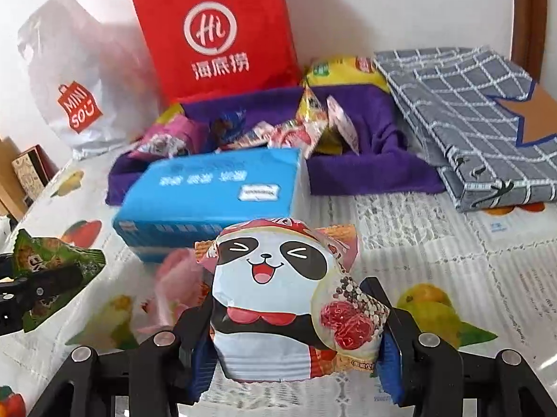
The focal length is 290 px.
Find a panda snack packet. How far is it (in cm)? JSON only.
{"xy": [289, 315], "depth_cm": 7.5}
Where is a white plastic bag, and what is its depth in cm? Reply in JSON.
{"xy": [94, 95], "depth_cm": 37.7}
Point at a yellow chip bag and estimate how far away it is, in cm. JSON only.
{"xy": [344, 69], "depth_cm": 42.7}
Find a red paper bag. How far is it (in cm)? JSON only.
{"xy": [213, 16], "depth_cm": 34.2}
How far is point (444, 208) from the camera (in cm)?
23.8
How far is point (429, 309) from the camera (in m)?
0.174
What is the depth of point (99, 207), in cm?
32.4
